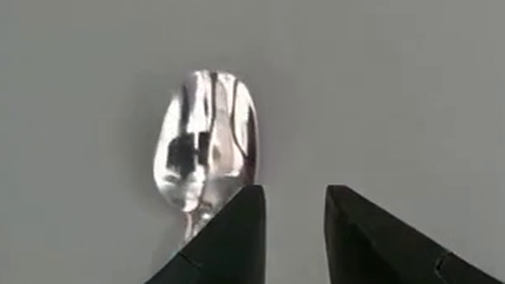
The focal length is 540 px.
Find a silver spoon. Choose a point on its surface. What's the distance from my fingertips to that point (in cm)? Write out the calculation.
Where the fingertips would meet: at (306, 210), depth ~ 10.9 cm
Silver spoon: at (208, 151), depth ~ 20.9 cm
Forward = object depth - fingertip depth = 20.9 - 10.9 = 10.0 cm
Right of the fingertips ~ -2.8 cm
Down from the fingertips ~ -0.6 cm
Total distance = sqrt(forward**2 + right**2 + down**2) = sqrt(10.0**2 + (-2.8)**2 + (-0.6)**2) = 10.4 cm
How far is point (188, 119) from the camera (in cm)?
21.0
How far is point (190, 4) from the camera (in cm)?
24.3
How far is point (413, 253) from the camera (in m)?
0.076
